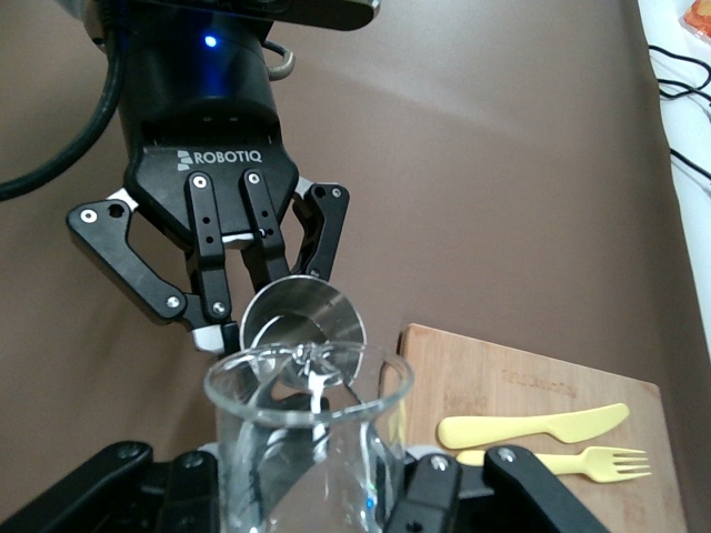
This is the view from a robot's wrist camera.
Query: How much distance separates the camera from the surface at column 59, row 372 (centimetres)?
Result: 29.3 centimetres
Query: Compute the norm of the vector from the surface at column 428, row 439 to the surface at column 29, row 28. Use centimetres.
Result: 53.7 centimetres
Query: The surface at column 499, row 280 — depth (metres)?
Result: 0.415 metres
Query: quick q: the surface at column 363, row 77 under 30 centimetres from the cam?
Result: No
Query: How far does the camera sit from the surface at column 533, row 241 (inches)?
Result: 17.7 inches
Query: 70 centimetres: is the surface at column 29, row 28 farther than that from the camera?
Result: No
